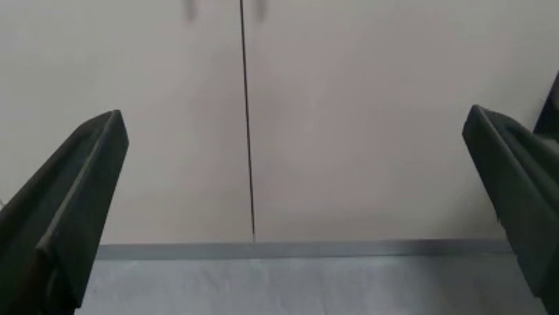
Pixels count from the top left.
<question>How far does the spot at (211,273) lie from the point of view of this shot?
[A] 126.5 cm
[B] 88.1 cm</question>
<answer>B</answer>
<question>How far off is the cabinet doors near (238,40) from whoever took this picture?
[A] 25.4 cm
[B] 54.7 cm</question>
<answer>B</answer>
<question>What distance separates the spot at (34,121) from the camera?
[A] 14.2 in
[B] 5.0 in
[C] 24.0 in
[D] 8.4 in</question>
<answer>C</answer>
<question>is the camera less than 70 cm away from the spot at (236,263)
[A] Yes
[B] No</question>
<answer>B</answer>
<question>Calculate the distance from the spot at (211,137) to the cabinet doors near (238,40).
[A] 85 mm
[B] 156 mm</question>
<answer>B</answer>
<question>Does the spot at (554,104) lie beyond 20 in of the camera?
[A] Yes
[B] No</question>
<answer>A</answer>
